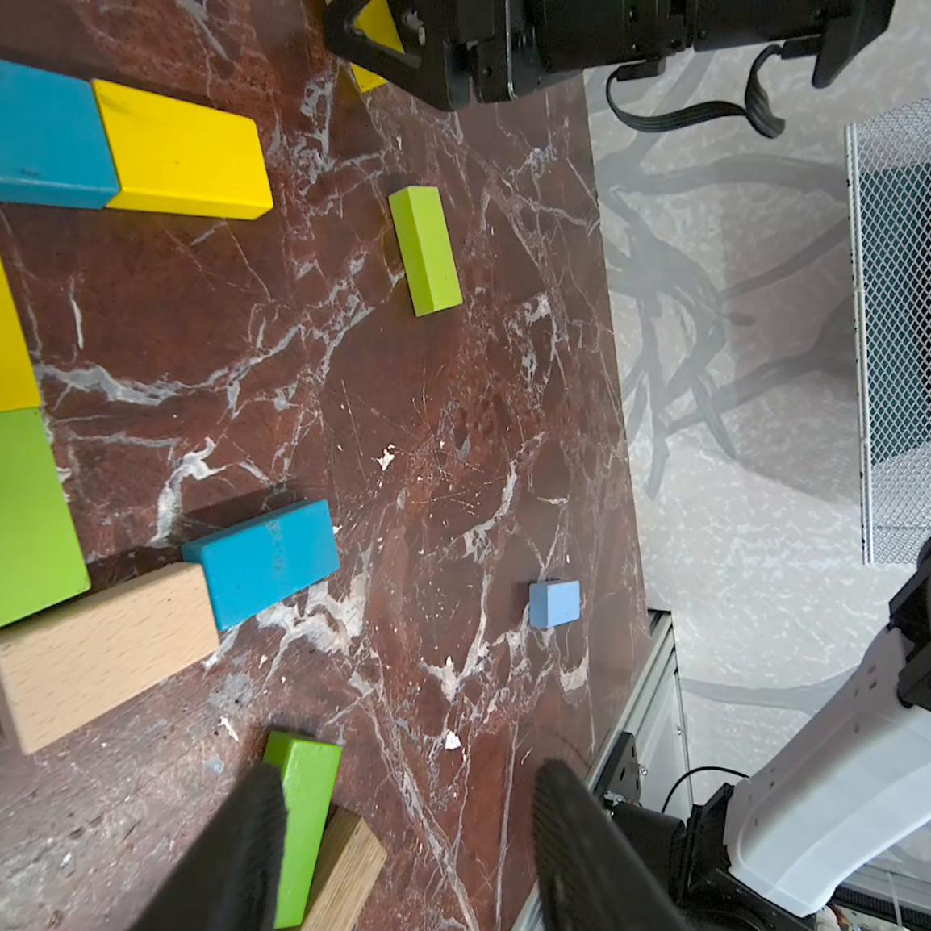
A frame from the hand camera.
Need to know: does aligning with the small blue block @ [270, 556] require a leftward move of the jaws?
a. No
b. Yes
b

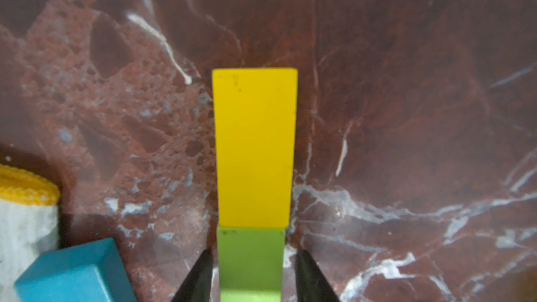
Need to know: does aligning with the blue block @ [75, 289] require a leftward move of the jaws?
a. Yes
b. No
a

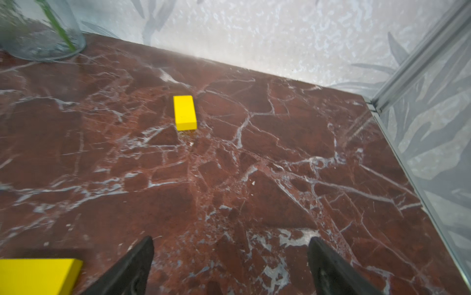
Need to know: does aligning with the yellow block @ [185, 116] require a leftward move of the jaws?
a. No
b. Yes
b

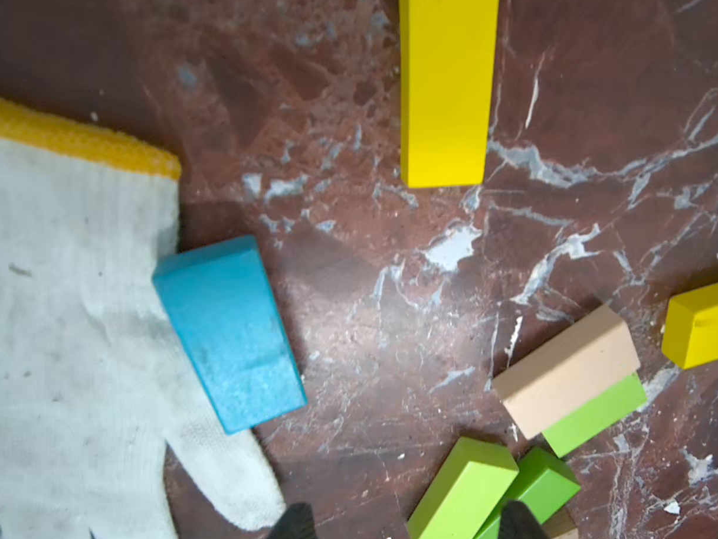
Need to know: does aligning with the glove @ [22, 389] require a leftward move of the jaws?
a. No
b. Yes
b

